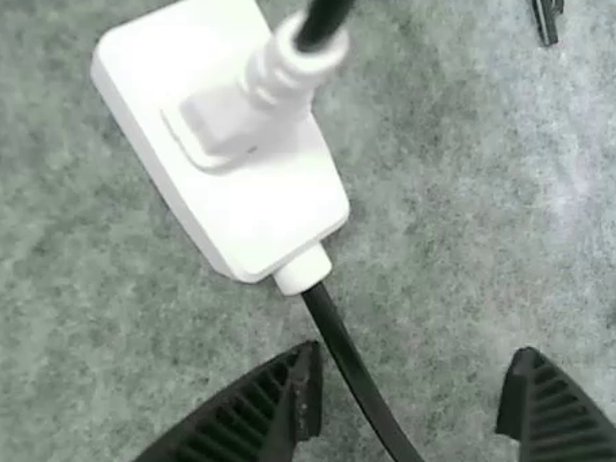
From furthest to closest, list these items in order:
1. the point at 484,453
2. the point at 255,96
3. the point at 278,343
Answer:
the point at 484,453
the point at 278,343
the point at 255,96

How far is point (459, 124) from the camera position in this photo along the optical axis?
0.153 m

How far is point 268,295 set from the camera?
13.4 centimetres

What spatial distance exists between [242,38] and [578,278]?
11.8 cm

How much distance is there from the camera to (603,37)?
173mm

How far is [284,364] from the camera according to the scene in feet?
0.379

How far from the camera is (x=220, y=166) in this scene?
111 mm

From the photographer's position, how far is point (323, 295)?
5.38 inches

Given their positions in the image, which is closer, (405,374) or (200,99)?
(200,99)

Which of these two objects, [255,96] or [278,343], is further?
[278,343]

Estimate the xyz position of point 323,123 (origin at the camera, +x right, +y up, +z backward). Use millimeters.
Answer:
(4, 24, -138)

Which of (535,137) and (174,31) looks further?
(535,137)

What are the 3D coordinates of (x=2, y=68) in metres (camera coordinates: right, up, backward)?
(-0.054, 0.029, -0.114)

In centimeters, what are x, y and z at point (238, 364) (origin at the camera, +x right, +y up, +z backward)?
(-1.5, -2.9, -13.2)

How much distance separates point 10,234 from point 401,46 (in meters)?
0.093

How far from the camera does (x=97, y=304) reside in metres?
0.121

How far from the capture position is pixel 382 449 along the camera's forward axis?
147 millimetres

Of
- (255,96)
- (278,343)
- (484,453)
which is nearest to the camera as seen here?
(255,96)

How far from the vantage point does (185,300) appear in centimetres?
12.8

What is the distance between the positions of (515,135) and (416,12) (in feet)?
0.138

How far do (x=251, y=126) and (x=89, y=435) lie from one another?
0.068 metres

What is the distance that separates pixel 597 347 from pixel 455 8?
0.349 ft
